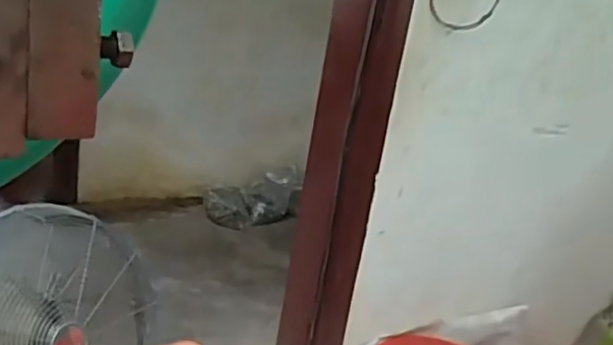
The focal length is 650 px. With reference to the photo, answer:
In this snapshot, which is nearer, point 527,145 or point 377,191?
point 377,191

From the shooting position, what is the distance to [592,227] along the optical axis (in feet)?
6.925

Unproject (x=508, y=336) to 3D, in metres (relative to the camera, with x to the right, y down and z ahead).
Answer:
(0.567, 0.466, 1.896)

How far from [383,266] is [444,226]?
215mm

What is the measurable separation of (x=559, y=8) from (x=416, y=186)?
0.546 m

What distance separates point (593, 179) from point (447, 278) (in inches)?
21.15

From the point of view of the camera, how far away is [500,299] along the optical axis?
2031 mm

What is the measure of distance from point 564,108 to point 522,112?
13.2 cm

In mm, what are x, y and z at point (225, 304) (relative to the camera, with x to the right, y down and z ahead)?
(-269, 433, 2096)

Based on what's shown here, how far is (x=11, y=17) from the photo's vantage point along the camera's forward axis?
17.6cm

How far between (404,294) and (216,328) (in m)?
0.566

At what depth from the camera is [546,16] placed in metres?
1.614

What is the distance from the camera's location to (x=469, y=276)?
194.6cm

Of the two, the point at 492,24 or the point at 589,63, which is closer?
the point at 492,24

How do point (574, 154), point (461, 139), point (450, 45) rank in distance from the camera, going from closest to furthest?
point (450, 45) < point (461, 139) < point (574, 154)

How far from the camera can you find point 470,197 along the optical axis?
1.848m

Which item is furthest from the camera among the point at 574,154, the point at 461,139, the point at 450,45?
the point at 574,154

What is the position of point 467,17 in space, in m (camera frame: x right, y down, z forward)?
(0.355, -0.345, 1.500)

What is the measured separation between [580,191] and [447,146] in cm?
55.8

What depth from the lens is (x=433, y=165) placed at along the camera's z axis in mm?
1733

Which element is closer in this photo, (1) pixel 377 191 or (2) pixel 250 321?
(1) pixel 377 191

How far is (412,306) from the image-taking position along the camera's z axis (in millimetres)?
1880

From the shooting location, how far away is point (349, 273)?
176.1 cm
